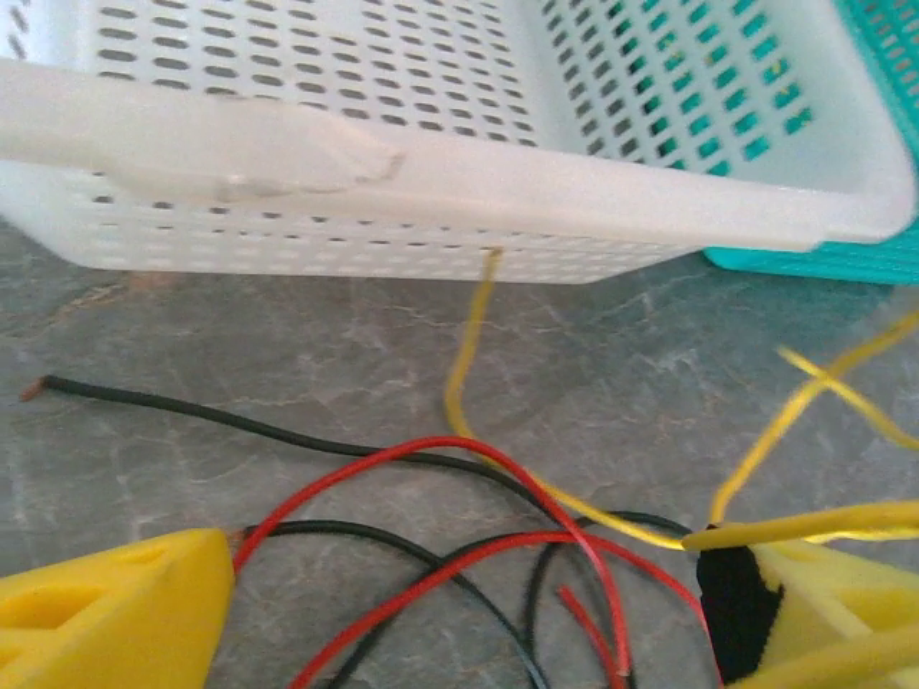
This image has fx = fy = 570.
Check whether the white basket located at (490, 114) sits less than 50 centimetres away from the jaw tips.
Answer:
Yes
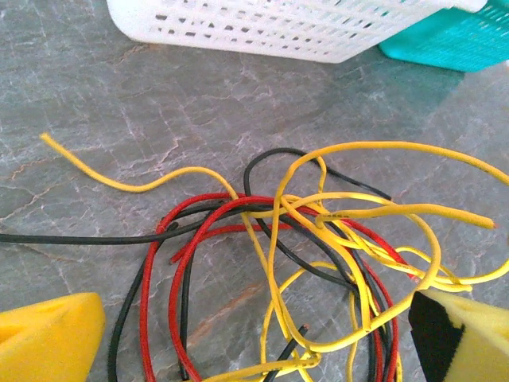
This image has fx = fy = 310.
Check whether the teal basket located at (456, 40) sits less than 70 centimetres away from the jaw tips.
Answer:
Yes
